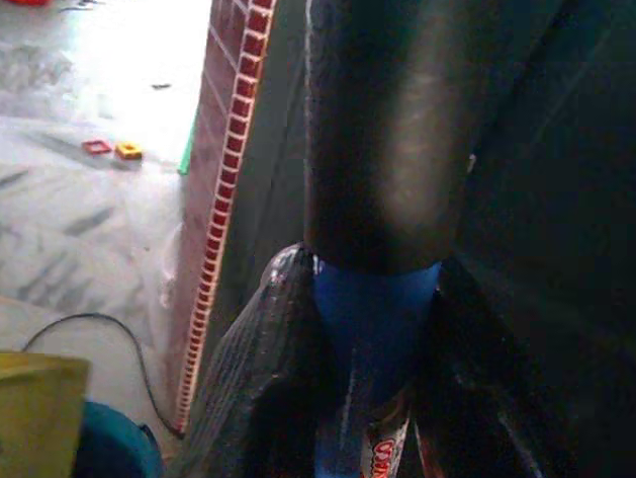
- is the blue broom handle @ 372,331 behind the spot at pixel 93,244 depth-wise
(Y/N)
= N
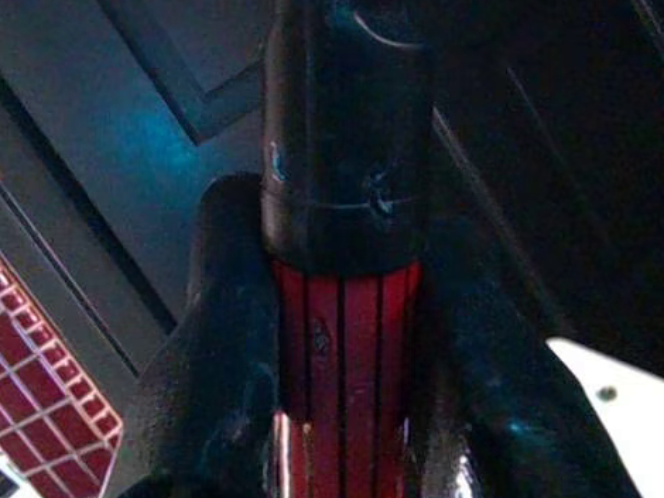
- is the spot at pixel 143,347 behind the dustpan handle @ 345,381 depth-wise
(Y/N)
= Y
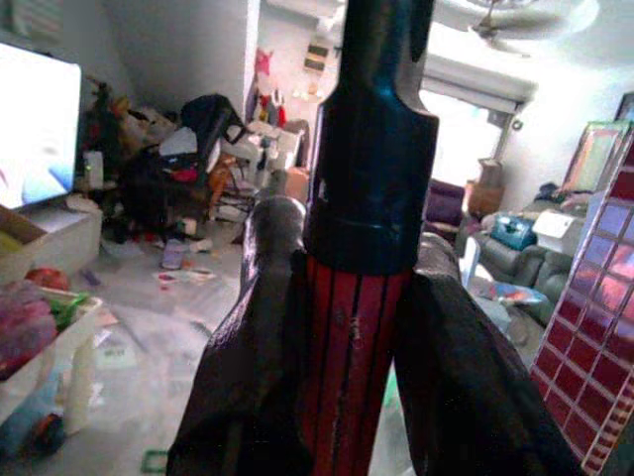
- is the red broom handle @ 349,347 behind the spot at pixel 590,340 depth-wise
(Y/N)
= N
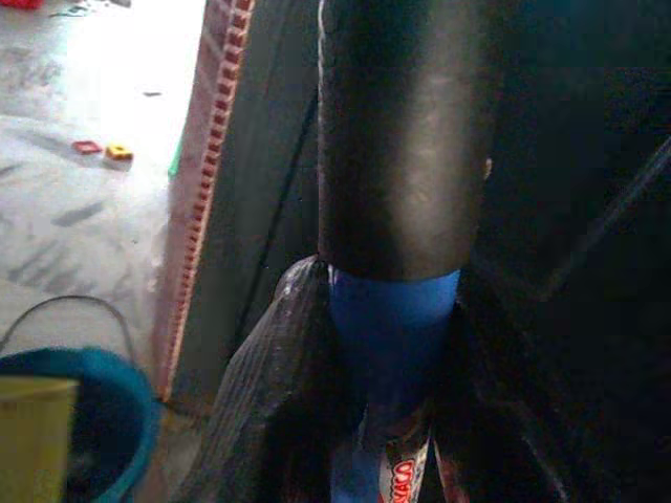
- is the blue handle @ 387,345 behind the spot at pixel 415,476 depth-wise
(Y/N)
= N
